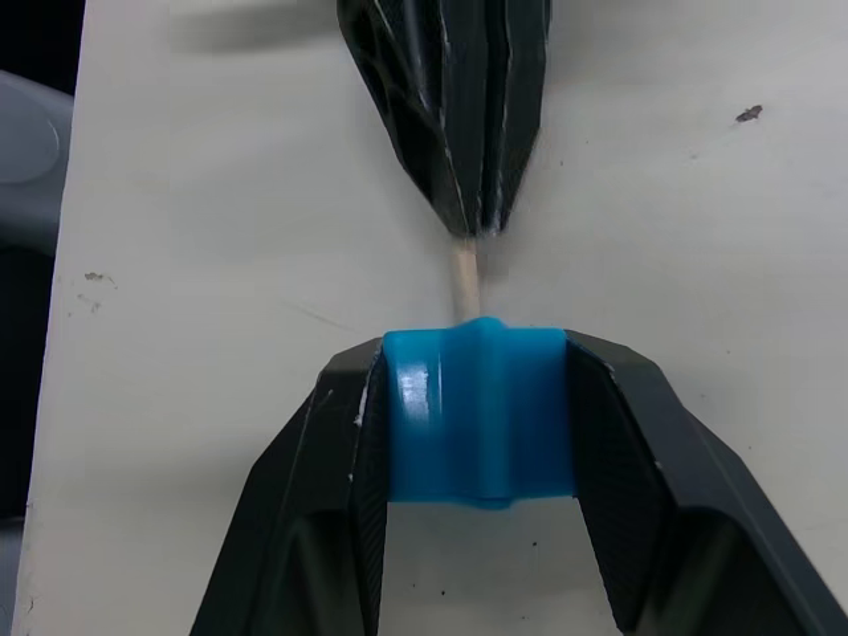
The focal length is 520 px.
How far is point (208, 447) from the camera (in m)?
0.10
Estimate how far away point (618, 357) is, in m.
0.08
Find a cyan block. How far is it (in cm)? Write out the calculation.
Position in the image: (480, 415)
Edges: (476, 320), (482, 508)
Apparent span = √((482 - 476)² + (508 - 320)²) = 188 px
True span ≈ 2.9 cm
Depth = focal length · true span / apparent span = 520 · 2.9 / 188 = 8.0 cm
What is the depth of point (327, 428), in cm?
6.8
